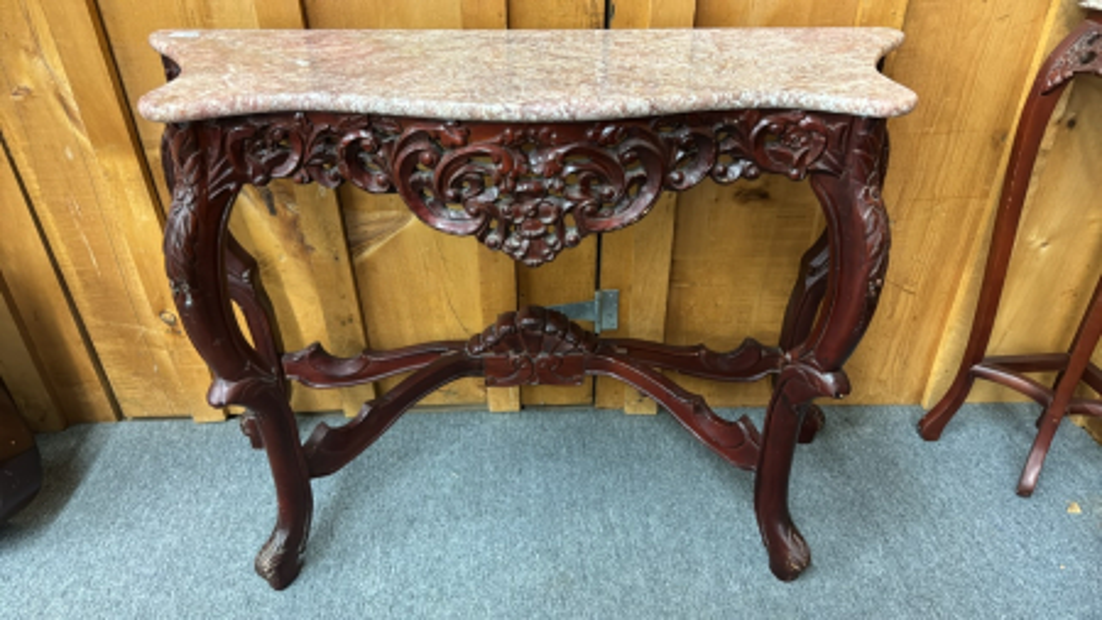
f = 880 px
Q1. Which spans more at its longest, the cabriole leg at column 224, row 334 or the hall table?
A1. The hall table

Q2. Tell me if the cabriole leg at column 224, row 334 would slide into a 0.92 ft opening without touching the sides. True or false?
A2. True

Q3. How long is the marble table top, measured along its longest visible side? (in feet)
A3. 4 ft

